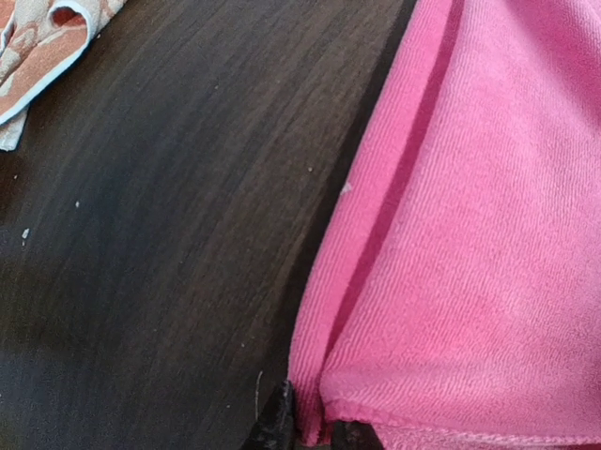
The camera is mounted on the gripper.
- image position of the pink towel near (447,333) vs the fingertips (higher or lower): higher
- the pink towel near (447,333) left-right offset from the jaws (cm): 4.3 right
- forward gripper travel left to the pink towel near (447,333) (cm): 0.7
